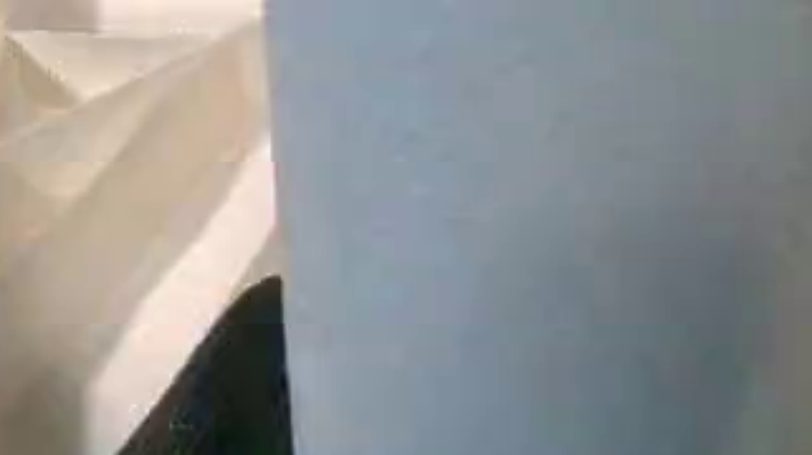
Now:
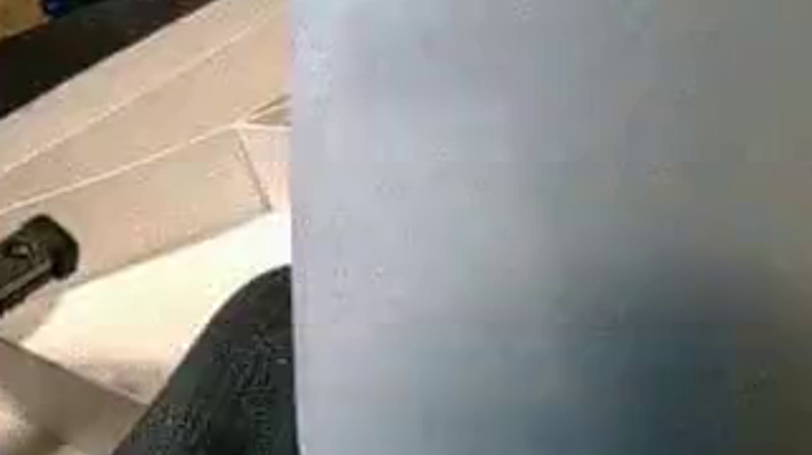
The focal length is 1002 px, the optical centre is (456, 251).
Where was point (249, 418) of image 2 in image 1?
on the gripper
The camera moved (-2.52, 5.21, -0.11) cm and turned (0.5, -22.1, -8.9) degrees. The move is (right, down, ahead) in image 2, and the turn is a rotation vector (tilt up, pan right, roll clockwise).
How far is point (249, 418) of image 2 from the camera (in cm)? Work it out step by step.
Match in image 1: it moves with the camera, so can't triangulate
Depth by eye ~ 7.6 cm
